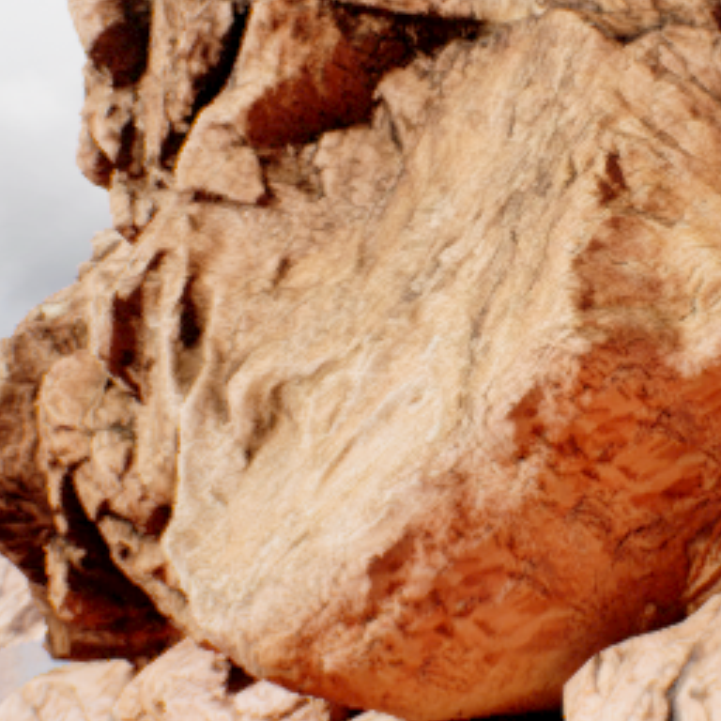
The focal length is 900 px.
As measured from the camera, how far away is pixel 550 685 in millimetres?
15265

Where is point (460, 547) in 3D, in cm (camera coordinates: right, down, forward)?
(162, 284, 1437)

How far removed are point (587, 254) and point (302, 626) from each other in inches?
289

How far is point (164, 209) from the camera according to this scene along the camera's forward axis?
21.4 meters

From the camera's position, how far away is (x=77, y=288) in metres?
35.4

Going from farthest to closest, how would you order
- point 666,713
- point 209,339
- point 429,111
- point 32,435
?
1. point 32,435
2. point 429,111
3. point 209,339
4. point 666,713

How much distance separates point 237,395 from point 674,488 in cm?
819

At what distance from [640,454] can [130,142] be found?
1721cm

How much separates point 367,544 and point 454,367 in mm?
3237

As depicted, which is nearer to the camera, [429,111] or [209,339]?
[209,339]

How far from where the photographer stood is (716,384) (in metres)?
14.5

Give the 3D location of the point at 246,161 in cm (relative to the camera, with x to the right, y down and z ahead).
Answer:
(-255, -468, 2140)

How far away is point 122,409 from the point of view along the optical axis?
23908mm

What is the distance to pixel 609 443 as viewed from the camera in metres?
14.2

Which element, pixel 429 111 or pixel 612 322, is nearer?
pixel 612 322

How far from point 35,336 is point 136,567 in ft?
51.1

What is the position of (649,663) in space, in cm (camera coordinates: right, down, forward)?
(419, 433, 1303)

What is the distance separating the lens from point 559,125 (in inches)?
697

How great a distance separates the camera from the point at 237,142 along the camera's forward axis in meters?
21.5

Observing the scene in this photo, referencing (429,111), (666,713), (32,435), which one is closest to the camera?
(666,713)

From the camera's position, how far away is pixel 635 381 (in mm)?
14037

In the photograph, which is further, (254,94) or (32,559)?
(32,559)

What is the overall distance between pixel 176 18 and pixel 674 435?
17466mm
